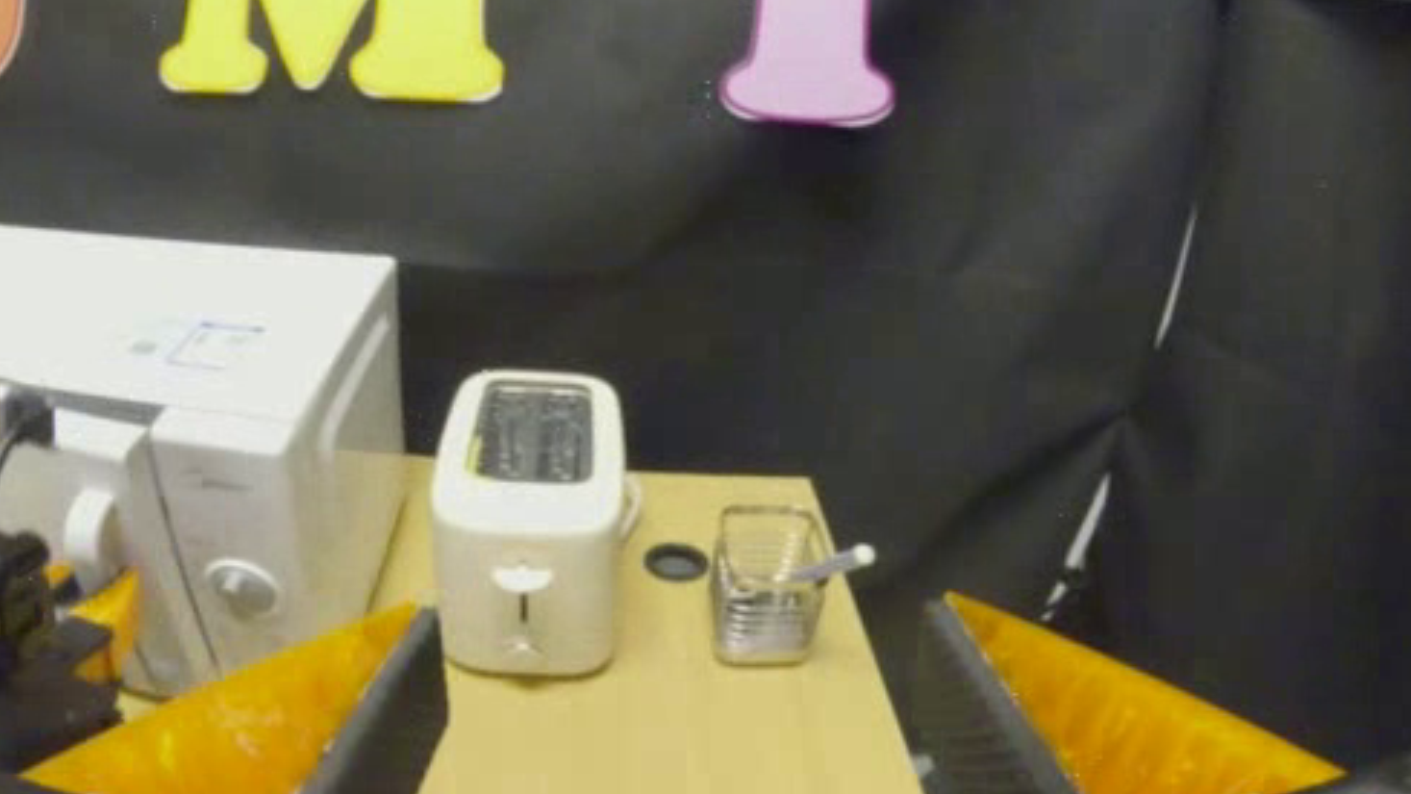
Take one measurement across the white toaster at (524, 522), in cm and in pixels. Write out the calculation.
True span ≈ 12.6 cm
Opposite edges: (431, 522), (633, 522)
Span in the image = 633 - 431 = 202 px
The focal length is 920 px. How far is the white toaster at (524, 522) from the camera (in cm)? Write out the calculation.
Depth = focal length · true span / span in the image = 920 · 12.6 / 202 = 57.4 cm
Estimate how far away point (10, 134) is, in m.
0.819
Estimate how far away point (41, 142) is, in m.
0.829
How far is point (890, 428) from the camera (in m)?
0.967
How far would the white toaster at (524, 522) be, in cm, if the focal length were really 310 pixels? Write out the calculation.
Depth = focal length · true span / span in the image = 310 · 12.6 / 202 = 19.3 cm
